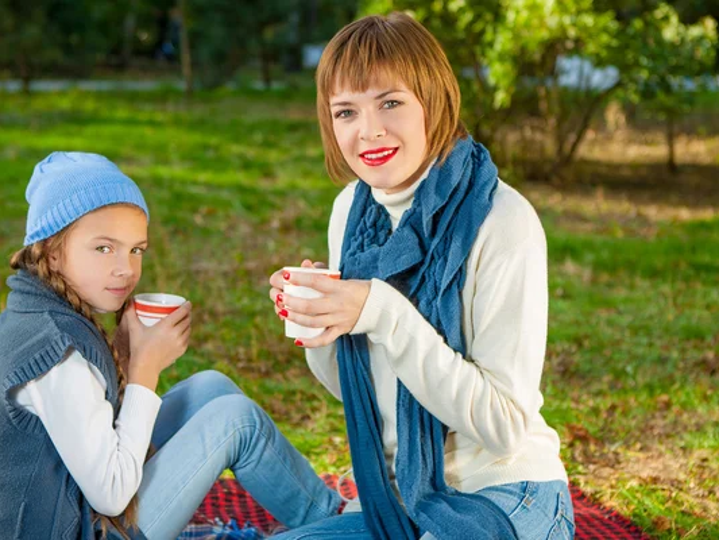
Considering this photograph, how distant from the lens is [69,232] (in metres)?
2.75

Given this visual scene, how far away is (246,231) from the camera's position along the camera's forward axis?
8.45 m

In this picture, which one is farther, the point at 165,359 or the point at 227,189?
the point at 227,189

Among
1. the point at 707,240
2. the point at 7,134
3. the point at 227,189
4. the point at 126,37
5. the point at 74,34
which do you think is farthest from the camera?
the point at 126,37

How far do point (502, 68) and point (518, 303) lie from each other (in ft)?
24.8

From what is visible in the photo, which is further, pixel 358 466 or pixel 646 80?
pixel 646 80

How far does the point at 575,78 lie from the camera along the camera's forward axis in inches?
427

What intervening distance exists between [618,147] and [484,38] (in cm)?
437

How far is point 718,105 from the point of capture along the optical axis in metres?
18.3

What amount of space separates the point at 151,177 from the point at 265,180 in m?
1.15

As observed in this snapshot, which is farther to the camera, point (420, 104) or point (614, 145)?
point (614, 145)

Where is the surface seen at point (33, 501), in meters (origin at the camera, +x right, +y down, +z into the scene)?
(-0.81, 0.57, 2.66)

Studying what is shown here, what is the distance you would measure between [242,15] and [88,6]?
11.9 ft

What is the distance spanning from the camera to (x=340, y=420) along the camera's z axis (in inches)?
186

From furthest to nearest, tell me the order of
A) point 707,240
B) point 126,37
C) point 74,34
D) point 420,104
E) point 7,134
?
point 126,37
point 74,34
point 7,134
point 707,240
point 420,104

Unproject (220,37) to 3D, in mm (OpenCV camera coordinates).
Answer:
(-2740, -4589, 21220)

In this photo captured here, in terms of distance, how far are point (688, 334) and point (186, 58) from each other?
50.3 ft

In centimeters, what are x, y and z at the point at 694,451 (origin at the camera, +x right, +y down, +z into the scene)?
(136, 74, 437)

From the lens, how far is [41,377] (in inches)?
103

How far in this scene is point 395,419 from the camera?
108 inches

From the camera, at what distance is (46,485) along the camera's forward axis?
8.75 feet

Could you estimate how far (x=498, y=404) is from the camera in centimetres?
249

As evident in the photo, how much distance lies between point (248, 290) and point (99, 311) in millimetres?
3859
